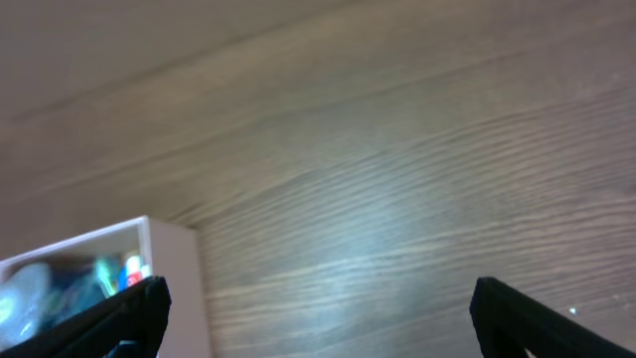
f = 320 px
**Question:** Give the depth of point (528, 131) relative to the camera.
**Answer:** 39.6 centimeters

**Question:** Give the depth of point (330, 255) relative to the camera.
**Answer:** 39.4 centimeters

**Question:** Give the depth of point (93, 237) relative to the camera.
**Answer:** 36.5 centimeters

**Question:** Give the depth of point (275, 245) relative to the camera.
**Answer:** 41.0 centimeters

